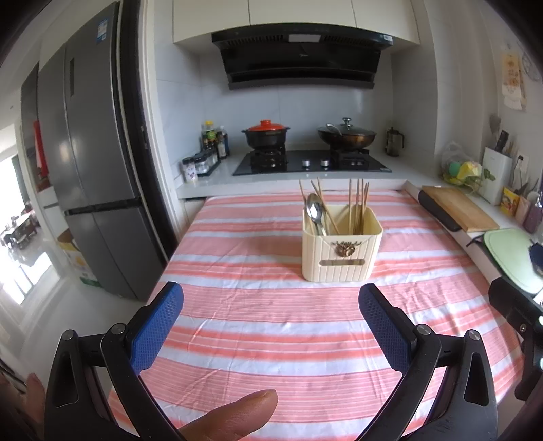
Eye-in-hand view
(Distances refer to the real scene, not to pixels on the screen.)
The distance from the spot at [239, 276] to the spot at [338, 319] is 23.4 cm.
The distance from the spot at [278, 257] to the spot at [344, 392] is 34.1 cm.
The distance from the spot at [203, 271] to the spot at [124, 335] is 43.2 cm.
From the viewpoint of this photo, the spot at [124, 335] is 6.1 cm away.
